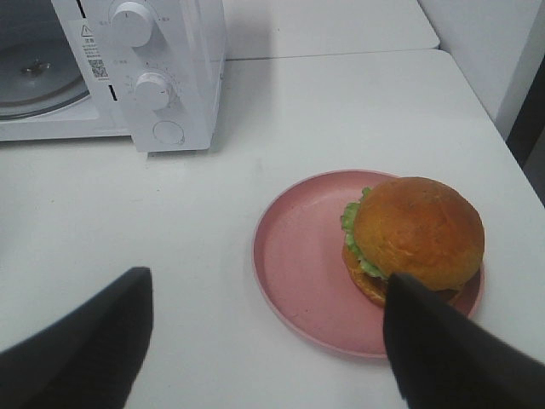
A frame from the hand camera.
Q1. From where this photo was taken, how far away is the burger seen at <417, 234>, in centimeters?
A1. 32.4 cm

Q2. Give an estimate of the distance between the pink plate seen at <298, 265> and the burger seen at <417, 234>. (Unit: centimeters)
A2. 12.8 cm

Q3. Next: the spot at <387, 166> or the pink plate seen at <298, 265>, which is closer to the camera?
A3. the pink plate seen at <298, 265>

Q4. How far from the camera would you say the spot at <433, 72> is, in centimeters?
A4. 61.8 cm

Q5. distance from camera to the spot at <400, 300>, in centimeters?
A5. 11.1 cm

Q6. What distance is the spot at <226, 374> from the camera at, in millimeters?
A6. 349 mm

